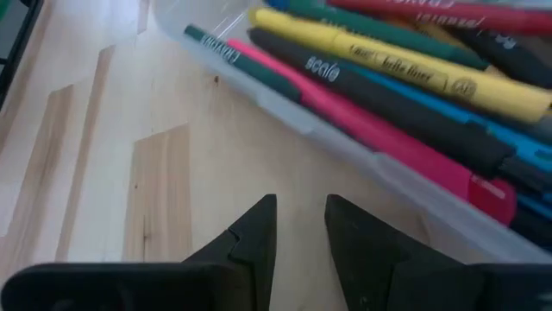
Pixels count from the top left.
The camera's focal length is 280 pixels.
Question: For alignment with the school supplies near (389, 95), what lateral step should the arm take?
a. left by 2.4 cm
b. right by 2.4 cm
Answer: b

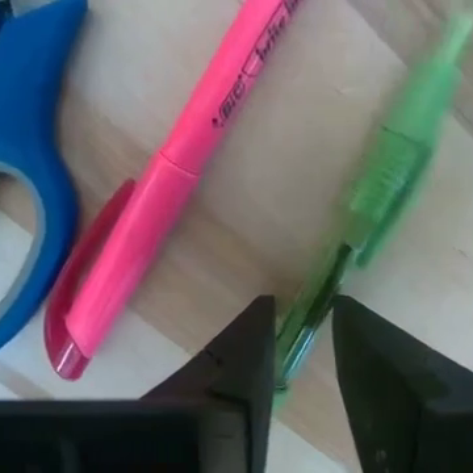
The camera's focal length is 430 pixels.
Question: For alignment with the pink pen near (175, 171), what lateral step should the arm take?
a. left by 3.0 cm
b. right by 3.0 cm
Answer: a

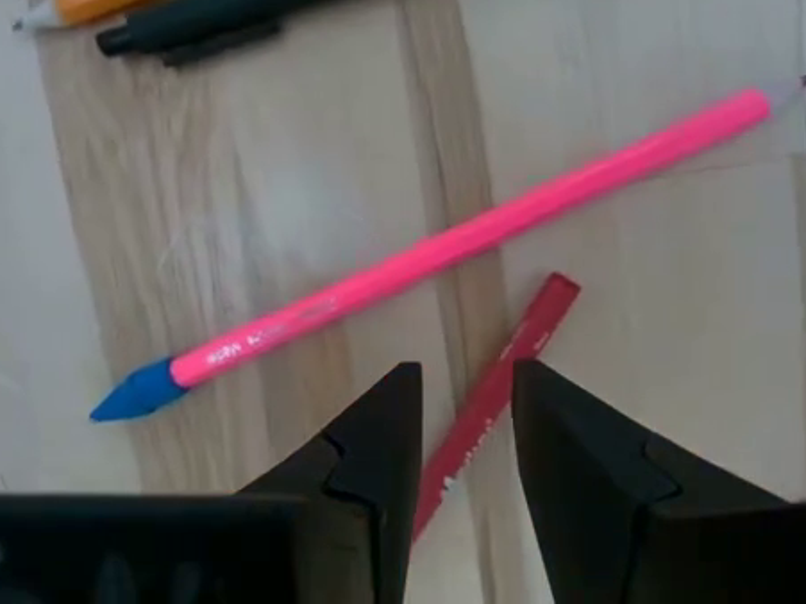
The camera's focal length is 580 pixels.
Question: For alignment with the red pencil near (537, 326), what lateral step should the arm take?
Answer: right by 1.9 cm

